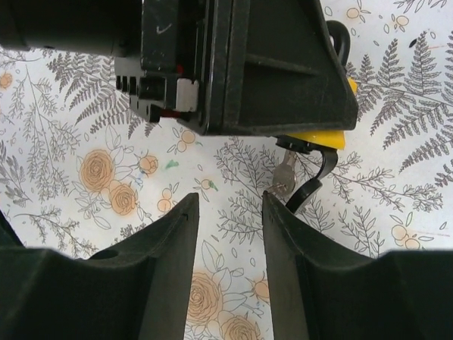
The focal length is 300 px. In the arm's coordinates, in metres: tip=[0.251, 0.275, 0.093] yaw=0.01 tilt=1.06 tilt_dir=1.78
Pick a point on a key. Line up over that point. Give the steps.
Key: at (283, 174)
Where the gripper would land: (265, 202)
Gap right in the image ≈ 0.014 m
Gap up in the image ≈ 0.020 m
Image right, in the arm's axes = (cos(yaw), sin(yaw)) = (cos(0.01), sin(0.01)) = (1.000, 0.010)
Image up, in the arm's axes = (-sin(yaw), cos(yaw)) = (-0.010, 1.000)
Move = gap right × image right + gap up × image up = 0.014 × (1.000, 0.010) + 0.020 × (-0.010, 1.000) = (0.014, 0.020) m
Goal = tip + move = (0.251, 0.275) + (0.014, 0.020) = (0.265, 0.295) m
Length of the move = √(0.014² + 0.020²) = 0.024 m
Lined up to begin with (within 0.02 m)? 0.024 ≥ 0.02, so no
